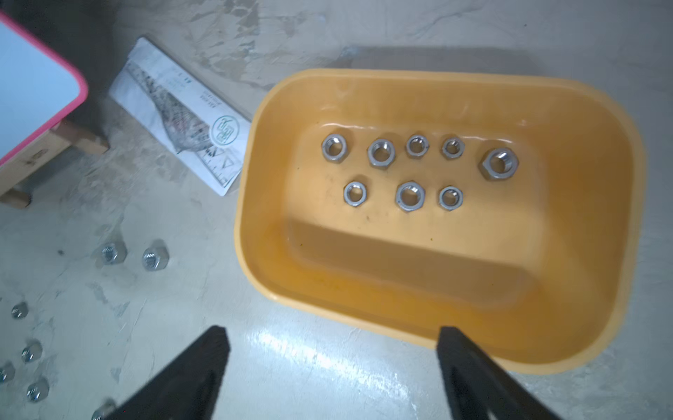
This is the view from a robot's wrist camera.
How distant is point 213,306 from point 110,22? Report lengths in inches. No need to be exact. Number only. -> 15
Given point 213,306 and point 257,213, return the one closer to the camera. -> point 257,213
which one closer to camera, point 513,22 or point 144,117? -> point 513,22
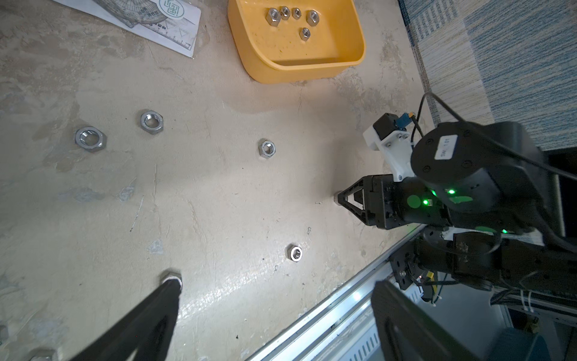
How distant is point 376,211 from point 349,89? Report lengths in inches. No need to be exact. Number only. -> 11
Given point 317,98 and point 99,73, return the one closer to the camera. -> point 99,73
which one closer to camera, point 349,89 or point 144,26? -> point 144,26
